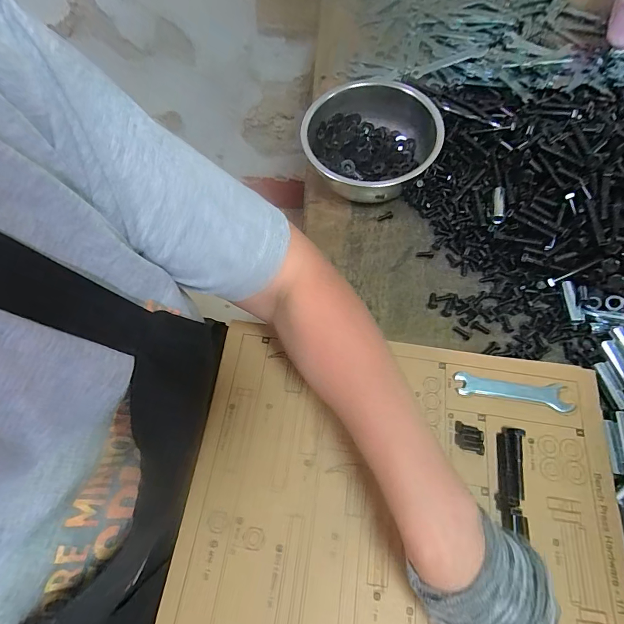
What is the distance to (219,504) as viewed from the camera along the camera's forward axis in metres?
0.322

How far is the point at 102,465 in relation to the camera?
21.2 cm

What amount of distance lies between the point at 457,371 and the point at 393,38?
1.530ft

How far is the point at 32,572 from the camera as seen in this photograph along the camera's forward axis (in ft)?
0.605

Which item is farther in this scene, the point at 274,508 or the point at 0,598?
the point at 274,508

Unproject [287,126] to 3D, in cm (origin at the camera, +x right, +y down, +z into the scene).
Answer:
(-5.9, -44.4, 88.9)

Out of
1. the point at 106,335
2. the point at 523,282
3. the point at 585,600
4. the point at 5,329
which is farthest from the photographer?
the point at 523,282

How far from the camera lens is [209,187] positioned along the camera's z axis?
0.219 metres

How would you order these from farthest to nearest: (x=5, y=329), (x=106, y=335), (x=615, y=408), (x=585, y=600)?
(x=615, y=408), (x=585, y=600), (x=106, y=335), (x=5, y=329)

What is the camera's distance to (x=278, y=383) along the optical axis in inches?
14.61

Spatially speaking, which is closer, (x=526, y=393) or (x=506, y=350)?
(x=526, y=393)

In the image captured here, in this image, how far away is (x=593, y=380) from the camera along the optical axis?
359 mm

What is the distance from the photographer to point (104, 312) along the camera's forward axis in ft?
0.644

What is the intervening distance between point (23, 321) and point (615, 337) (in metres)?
0.484

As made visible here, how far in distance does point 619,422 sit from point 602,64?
16.51 inches

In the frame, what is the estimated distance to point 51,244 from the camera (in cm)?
17.2

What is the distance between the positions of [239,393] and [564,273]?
364 mm

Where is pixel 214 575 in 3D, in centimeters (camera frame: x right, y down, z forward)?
(-7.8, 21.2, 29.9)

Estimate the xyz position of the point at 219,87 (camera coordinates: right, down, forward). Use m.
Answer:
(-0.209, -0.506, 0.839)

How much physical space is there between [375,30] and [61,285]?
564 millimetres

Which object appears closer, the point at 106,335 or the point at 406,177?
the point at 106,335

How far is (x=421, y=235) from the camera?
45.2 cm

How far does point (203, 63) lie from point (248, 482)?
83.8 centimetres
